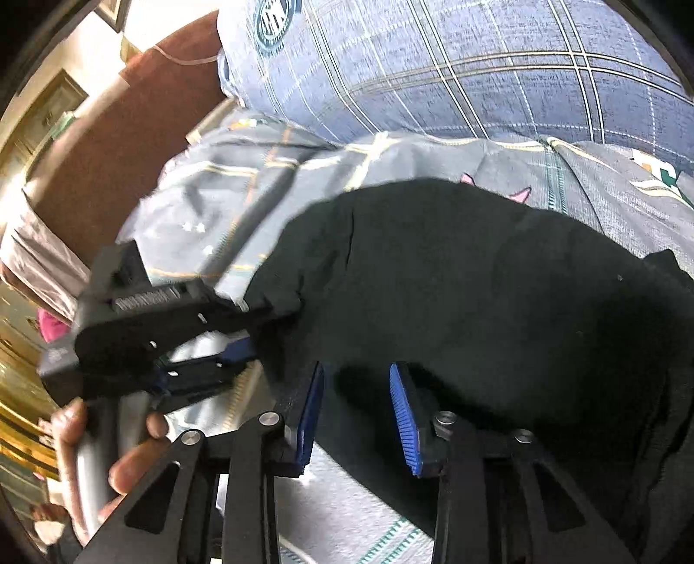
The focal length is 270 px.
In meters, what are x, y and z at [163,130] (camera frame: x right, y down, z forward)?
(-0.462, -0.408, 0.431)

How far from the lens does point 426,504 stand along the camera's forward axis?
0.080 meters

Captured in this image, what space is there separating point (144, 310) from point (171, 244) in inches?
12.96

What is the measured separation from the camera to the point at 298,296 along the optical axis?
161mm

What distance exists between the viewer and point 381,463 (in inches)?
3.92

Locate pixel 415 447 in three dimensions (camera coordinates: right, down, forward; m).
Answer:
(0.018, 0.043, 0.067)

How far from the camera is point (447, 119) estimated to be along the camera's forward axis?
0.258 meters

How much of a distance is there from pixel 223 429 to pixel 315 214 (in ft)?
0.640

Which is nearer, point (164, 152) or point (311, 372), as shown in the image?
point (311, 372)

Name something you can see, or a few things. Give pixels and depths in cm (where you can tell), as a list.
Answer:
- grey patterned bedsheet (208, 226): 35.7 cm
- black pants (477, 295): 10.3 cm
- brown headboard (130, 143)

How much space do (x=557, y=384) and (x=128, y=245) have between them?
254mm

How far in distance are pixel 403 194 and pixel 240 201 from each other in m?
0.318

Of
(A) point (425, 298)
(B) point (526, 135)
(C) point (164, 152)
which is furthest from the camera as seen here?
(C) point (164, 152)

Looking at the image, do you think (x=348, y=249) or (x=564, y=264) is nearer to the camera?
(x=564, y=264)

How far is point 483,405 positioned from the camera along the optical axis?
0.296 ft

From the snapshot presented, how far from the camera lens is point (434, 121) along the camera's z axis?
270 mm

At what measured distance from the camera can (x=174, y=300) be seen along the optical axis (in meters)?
0.109

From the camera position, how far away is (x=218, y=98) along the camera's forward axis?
0.484 meters
